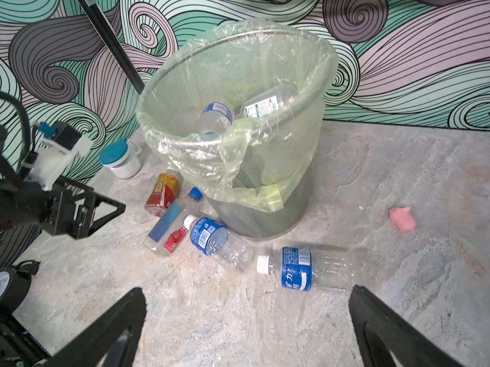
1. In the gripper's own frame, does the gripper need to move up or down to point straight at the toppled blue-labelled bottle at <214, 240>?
Move down.
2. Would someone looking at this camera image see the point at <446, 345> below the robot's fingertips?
Yes.
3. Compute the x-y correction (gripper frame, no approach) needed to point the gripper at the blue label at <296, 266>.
It's 0.082 meters right and 0.174 meters down.
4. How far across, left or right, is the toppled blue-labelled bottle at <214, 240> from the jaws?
Around 0.056 meters left.
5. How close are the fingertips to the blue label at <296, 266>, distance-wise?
Distance is 0.259 meters.
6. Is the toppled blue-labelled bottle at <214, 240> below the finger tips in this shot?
No.
